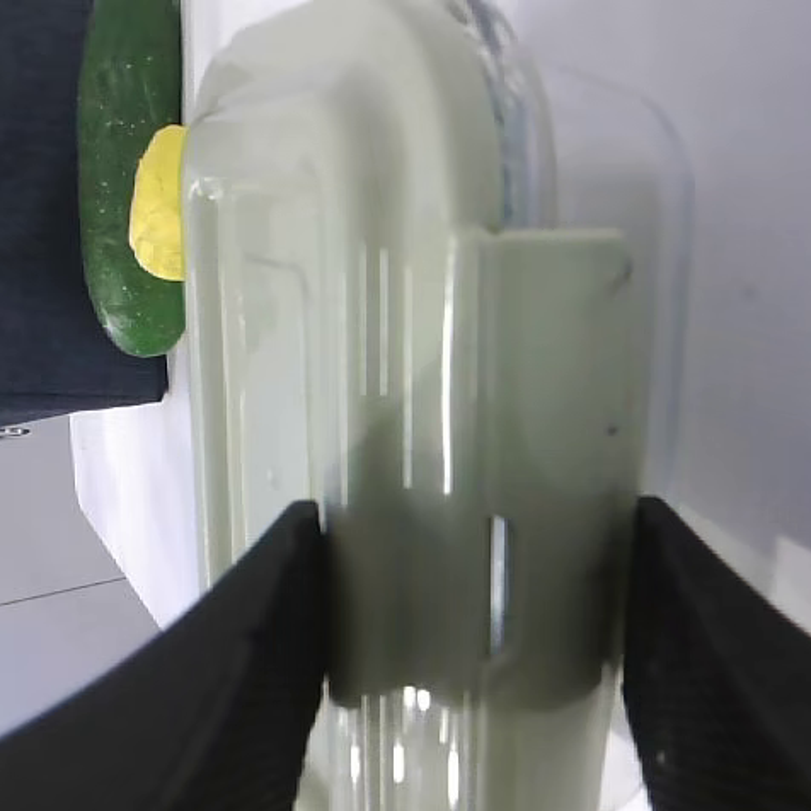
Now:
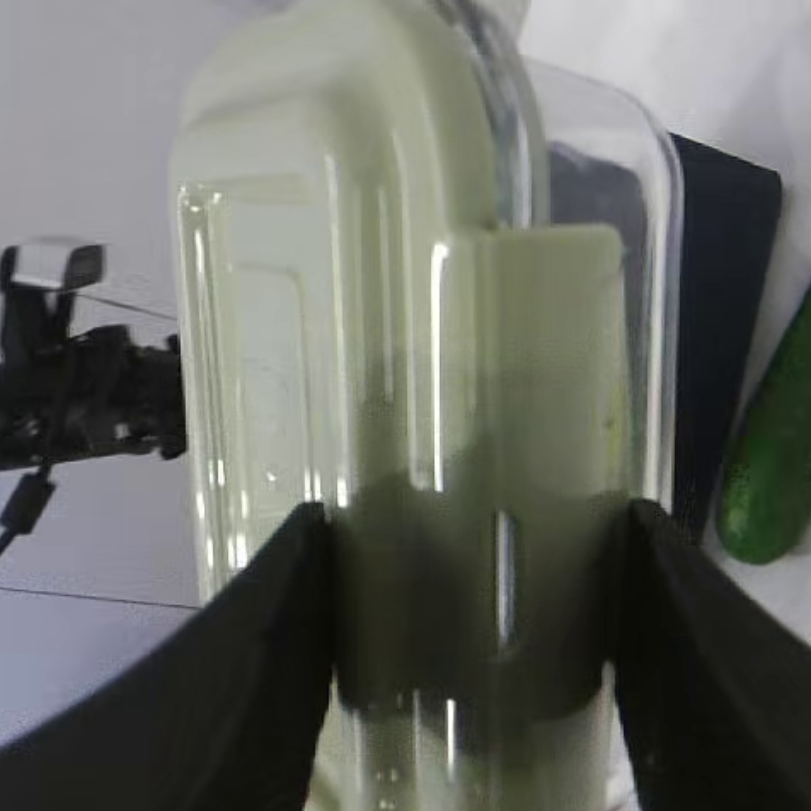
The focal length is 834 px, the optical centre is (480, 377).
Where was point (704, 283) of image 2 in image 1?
[17, 88]
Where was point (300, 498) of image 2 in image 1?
moved
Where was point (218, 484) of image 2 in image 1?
moved
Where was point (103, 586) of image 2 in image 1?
out of view
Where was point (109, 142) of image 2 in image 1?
out of view
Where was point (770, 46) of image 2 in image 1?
out of view
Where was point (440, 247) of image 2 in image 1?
moved
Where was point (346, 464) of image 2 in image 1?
moved
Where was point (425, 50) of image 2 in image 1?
moved
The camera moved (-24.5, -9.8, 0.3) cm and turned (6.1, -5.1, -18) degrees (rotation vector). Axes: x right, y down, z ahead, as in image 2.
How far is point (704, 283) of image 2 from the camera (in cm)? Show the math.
Same point in image 1: (17, 88)
Lens distortion: small
Corrected for the turn = (17, 88) rotated by (-6.1, 5.1, 18) degrees = (212, 85)
Shift in x = 212 - 704 = -492 px
Pixels from centre = 212 - 480 = -268 px
Depth = (focal length * move right - pixels from centre * move ahead) / shift = (834 * (-24.5) - (-268) * 0.3) / (-492) = (-20433 - (-80.4)) / (-492) = -20352.6 / (-492) = 41.4 cm
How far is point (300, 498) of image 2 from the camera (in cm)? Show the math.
Same point in image 1: it moved, so can't triangulate
Depth by eye ~ 11.9 cm
